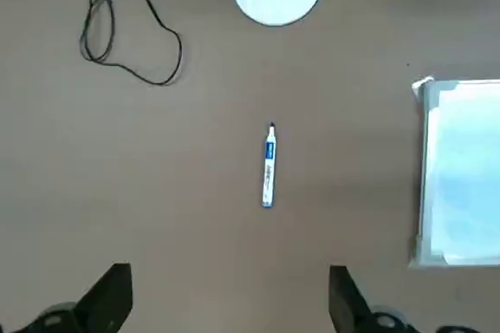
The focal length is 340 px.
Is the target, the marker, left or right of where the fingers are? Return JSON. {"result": "right"}
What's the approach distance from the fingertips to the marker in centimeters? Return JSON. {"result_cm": 39.4}
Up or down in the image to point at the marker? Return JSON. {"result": "up"}
